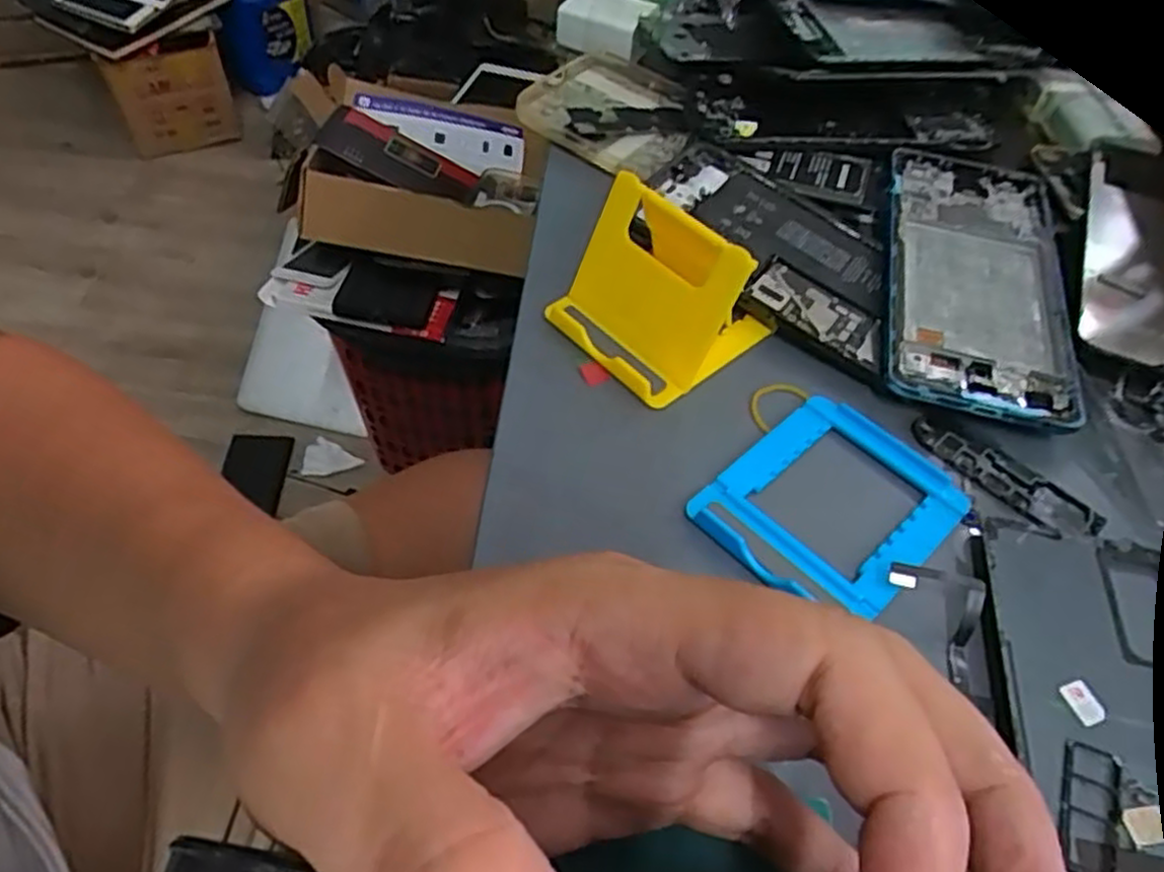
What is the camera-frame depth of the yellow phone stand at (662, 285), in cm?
30.9
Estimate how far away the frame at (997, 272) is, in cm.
34.3
